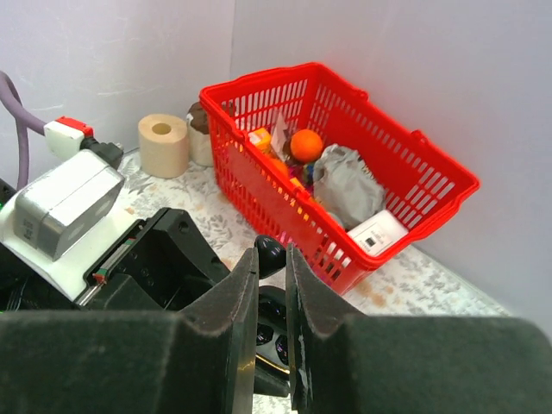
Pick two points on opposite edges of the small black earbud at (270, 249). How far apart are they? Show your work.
Physical span ~ 1.7 cm
Edge pixels: (268, 235), (274, 273)
Apparent span = sqrt((274 - 268)**2 + (273 - 235)**2) = 38 px
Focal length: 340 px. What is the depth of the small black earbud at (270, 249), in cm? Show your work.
Depth = focal length * physical span / apparent span = 340 * 1.7 / 38 = 15.2 cm
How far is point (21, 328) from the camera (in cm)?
3.3
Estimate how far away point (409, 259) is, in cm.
76.5
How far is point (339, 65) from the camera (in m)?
0.739
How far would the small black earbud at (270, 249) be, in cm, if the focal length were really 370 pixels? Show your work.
Depth = focal length * physical span / apparent span = 370 * 1.7 / 38 = 16.6 cm
